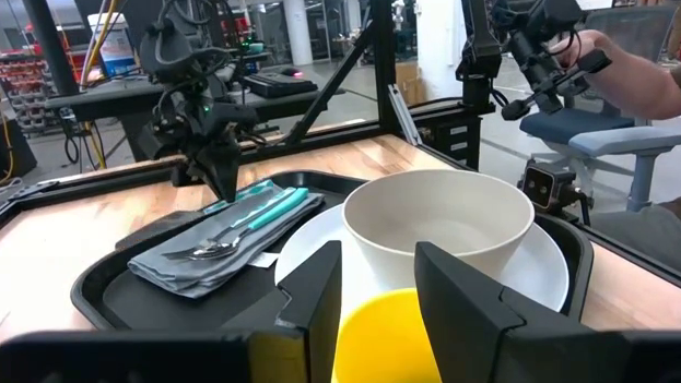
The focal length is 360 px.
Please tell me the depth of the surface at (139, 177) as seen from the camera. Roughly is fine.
69cm
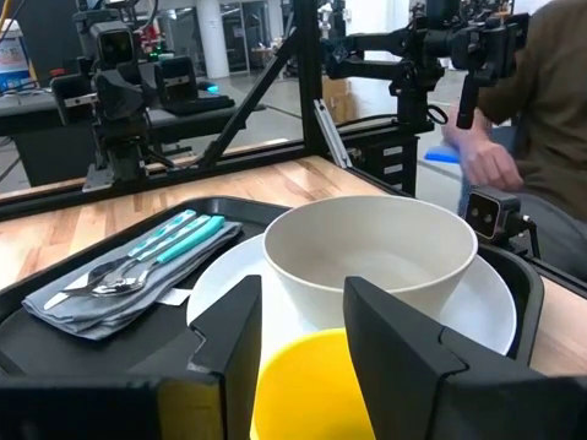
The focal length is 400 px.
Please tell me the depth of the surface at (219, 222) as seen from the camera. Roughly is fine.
50cm
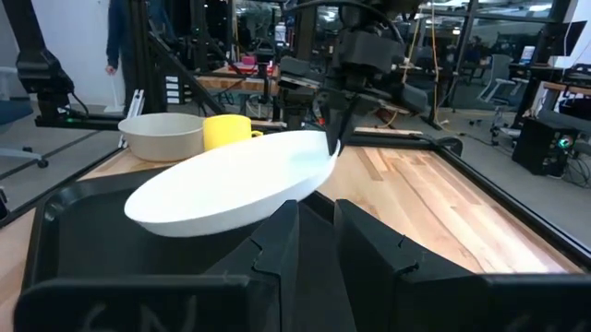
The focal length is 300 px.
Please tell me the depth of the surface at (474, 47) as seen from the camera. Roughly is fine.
425cm
